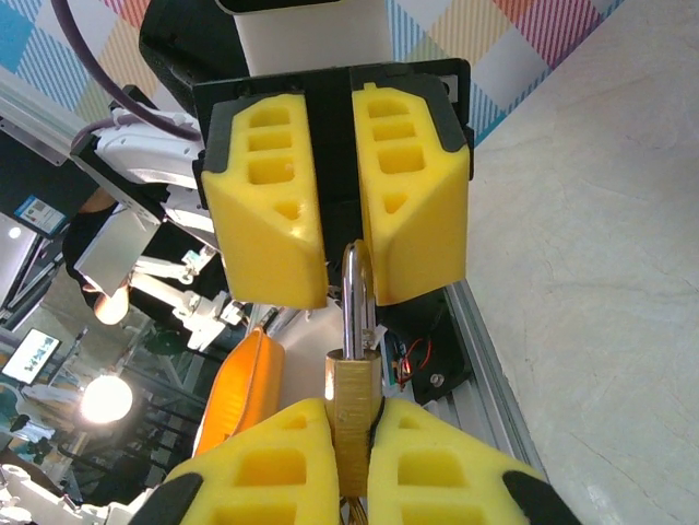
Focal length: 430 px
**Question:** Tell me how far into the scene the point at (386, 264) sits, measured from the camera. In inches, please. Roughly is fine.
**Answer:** Approximately 3in

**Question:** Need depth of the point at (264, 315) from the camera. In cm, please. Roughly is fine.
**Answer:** Approximately 102cm

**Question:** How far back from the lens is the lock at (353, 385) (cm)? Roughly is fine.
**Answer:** Approximately 8cm

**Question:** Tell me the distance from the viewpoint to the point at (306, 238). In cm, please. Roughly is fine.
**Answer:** Approximately 8cm

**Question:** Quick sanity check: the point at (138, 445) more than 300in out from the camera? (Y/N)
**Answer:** N

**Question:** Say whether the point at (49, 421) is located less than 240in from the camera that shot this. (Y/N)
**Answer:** Y

